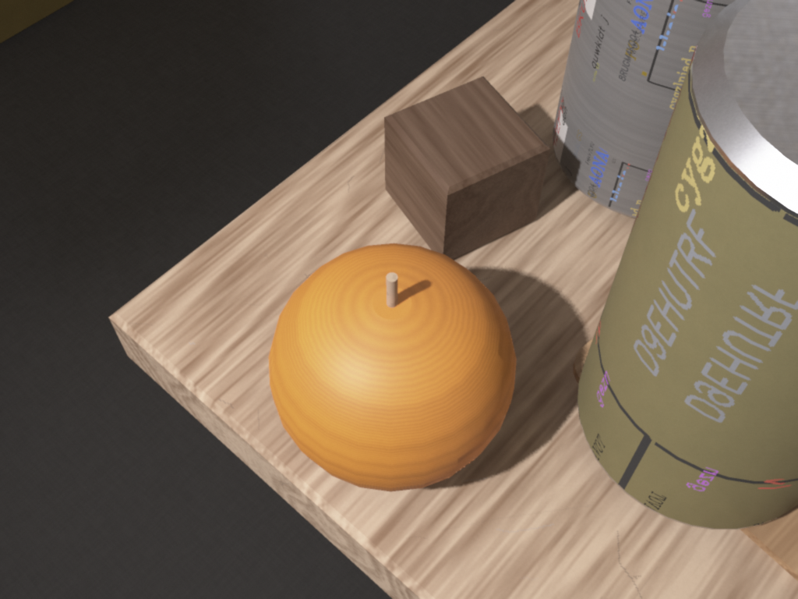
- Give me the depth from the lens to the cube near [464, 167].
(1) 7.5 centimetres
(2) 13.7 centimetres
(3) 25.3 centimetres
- (3) 25.3 centimetres
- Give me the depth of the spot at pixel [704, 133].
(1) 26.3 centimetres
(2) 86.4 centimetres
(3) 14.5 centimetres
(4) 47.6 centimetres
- (3) 14.5 centimetres
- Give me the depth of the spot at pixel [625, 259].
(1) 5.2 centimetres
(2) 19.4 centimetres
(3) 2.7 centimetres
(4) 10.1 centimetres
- (2) 19.4 centimetres
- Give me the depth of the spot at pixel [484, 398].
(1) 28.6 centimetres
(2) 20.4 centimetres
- (2) 20.4 centimetres
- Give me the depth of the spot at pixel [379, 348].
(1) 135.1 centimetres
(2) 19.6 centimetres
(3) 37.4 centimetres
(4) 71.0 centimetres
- (2) 19.6 centimetres
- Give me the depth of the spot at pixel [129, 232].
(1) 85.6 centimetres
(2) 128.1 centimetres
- (2) 128.1 centimetres
